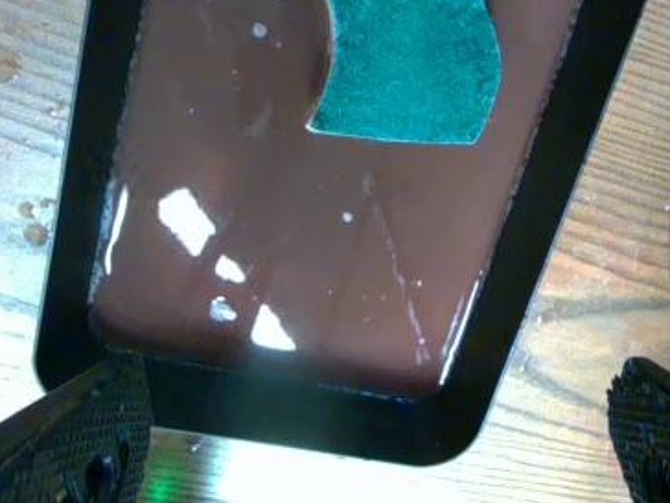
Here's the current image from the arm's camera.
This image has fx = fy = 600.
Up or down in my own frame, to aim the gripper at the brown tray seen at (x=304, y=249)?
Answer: It's down in the gripper's frame.
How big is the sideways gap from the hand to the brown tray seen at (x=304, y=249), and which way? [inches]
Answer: 1.4 inches to the left, approximately.
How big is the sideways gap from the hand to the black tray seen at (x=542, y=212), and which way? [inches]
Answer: 2.7 inches to the right, approximately.
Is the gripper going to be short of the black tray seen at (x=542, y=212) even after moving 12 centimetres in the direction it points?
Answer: Yep.
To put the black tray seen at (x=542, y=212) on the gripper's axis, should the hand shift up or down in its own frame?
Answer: It's down in the gripper's frame.
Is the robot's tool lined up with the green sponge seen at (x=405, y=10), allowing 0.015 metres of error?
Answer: Nope.
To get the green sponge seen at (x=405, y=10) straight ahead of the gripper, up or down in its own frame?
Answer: Shift up.
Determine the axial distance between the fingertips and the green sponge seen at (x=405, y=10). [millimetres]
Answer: 150 millimetres.
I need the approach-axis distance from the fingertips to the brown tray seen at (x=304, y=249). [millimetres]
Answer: About 156 millimetres, forward only.
